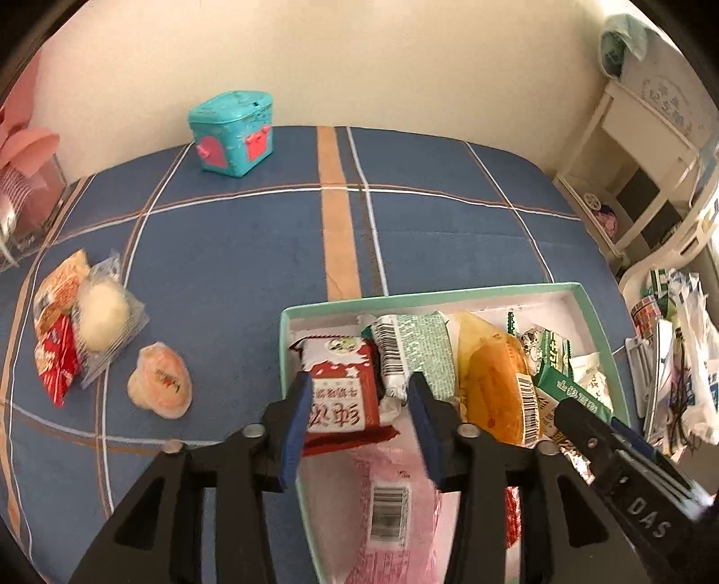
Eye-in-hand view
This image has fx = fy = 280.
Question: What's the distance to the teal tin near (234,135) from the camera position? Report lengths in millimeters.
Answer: Depth: 213mm.

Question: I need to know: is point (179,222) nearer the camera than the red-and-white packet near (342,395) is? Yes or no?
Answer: No.

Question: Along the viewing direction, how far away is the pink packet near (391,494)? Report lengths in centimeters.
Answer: 11.4cm.

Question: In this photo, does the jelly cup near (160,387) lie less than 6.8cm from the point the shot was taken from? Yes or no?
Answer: No.

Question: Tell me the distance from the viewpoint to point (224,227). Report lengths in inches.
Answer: About 8.7in from the camera.

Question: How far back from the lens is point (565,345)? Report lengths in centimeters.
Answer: 18.8cm, roughly.

